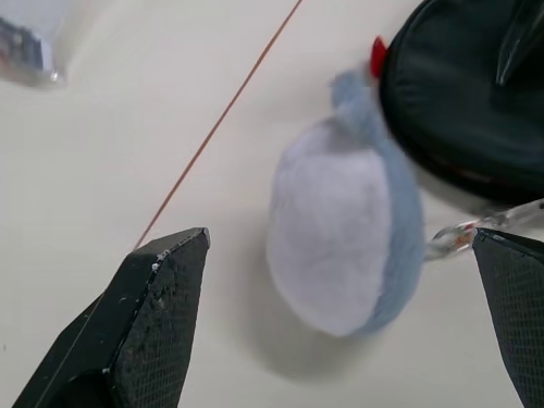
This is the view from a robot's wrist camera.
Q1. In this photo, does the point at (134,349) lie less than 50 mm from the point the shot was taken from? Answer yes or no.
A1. No.

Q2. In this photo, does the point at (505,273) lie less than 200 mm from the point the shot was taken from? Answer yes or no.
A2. Yes.

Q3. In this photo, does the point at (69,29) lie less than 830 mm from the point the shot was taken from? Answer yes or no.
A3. Yes.

